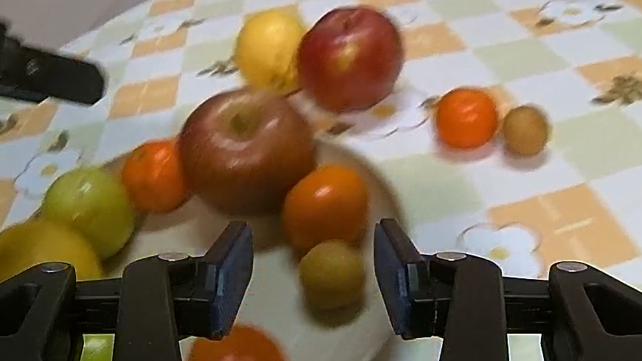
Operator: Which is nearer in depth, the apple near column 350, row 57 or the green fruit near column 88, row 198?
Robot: the green fruit
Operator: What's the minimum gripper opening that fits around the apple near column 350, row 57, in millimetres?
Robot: 63 mm
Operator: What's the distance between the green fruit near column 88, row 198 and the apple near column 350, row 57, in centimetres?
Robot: 16.2 cm
